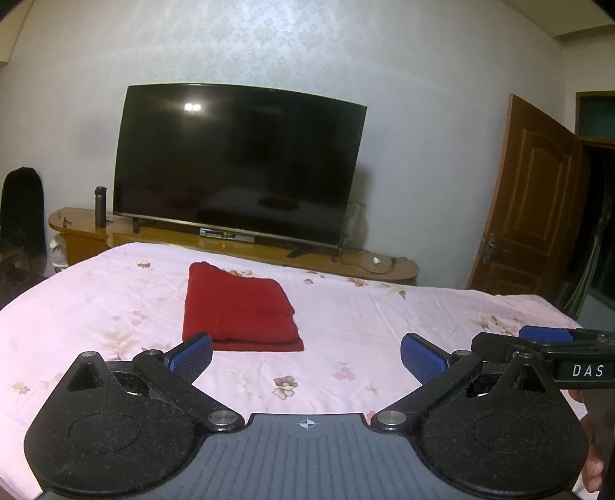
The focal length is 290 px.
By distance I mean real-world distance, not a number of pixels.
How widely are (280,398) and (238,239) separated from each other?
100.5 cm

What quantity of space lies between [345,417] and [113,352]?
0.477 meters

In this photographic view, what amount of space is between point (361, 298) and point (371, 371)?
12.10 inches

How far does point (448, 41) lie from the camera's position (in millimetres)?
1211

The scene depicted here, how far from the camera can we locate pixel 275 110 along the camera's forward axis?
1128 mm

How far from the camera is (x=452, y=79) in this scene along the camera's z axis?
4.300 feet

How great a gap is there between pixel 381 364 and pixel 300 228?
878 mm

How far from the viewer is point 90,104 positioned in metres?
1.188

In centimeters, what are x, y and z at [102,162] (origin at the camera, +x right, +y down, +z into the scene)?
(-123.8, -63.3, 133.6)

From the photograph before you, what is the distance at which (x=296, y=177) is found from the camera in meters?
1.245

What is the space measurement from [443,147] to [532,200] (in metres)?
0.717

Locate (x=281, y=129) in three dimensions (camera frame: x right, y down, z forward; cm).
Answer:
(-11.6, -60.1, 116.1)

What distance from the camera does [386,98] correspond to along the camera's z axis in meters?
1.360

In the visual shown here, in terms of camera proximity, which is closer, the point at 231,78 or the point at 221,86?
the point at 221,86

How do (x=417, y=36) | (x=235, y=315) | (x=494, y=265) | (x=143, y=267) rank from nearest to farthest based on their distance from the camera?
(x=235, y=315) < (x=143, y=267) < (x=417, y=36) < (x=494, y=265)

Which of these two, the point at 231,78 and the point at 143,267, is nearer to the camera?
the point at 143,267

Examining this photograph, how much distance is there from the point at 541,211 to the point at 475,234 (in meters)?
0.531

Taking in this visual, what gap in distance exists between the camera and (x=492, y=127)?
1.414 m

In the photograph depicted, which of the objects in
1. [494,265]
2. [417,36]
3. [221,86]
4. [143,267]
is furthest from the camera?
[494,265]

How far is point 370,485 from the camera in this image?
42mm

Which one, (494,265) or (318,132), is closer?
(318,132)

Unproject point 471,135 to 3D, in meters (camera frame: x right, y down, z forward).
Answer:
(0.992, -0.808, 1.438)

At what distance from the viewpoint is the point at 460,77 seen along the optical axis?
130.2cm
